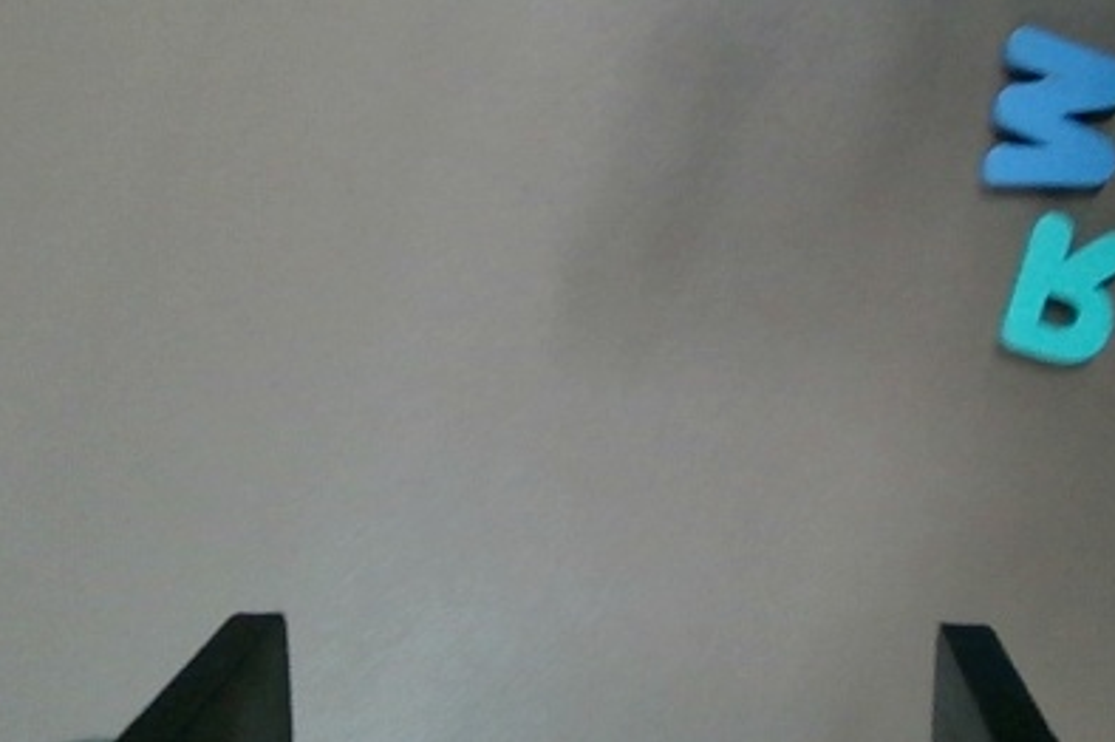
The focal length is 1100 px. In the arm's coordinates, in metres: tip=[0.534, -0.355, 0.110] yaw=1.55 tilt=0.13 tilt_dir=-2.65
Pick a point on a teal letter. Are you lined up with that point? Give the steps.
Teal letter: at (1054, 276)
Where the gripper would land: (671, 514)
Gap right in the picture: about 0.096 m
Gap up in the picture: about 0.059 m
Picture right, in the arm's axes = (cos(yaw), sin(yaw)) = (cos(1.55), sin(1.55)) = (0.021, 1.000)
Picture up, in the arm's axes = (-sin(yaw), cos(yaw)) = (-1.000, 0.021)
Move = gap right * picture right + gap up * picture up = 0.096 * (0.021, 1.000) + 0.059 * (-1.000, 0.021) = (-0.057, 0.097) m
New position = tip + move = (0.534, -0.355) + (-0.057, 0.097) = (0.477, -0.258) m
Distance to move = sqrt((-0.057)^2 + 0.097^2) = 0.113 m
Lined up (within 0.02 m)? 0.113 >= 0.02, so no
